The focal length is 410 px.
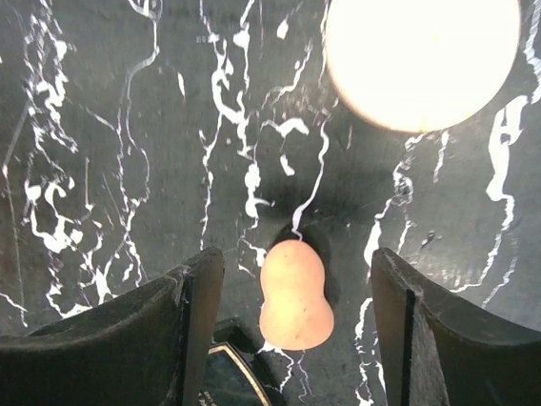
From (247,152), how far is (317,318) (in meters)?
0.09

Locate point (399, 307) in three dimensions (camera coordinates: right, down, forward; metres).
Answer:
(0.032, 0.026, 0.098)

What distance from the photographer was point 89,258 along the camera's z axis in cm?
25.2

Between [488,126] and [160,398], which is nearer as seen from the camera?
[160,398]

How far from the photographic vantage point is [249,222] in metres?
0.23

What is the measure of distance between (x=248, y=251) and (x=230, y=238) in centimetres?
1.2

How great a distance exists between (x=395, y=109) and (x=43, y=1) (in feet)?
0.62

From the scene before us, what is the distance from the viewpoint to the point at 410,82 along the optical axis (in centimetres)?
18.7

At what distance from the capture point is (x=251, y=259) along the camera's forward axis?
23.3 centimetres

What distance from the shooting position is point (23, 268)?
0.856ft

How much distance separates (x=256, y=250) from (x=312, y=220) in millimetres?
36

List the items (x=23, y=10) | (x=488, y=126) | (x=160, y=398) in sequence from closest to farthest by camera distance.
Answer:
1. (x=160, y=398)
2. (x=488, y=126)
3. (x=23, y=10)

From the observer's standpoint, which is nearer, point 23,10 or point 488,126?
point 488,126

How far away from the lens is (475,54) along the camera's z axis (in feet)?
0.59

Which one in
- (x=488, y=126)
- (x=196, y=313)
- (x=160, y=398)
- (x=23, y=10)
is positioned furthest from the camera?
(x=23, y=10)

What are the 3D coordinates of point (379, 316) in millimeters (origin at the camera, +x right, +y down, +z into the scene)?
(35, 36, 129)

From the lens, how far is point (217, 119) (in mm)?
222

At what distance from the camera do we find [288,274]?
20.1cm

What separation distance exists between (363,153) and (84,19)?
0.16 metres

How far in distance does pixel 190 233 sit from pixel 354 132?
106 millimetres

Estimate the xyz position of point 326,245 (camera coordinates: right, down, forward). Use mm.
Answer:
(31, 23, 224)

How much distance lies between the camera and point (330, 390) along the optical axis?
240 mm
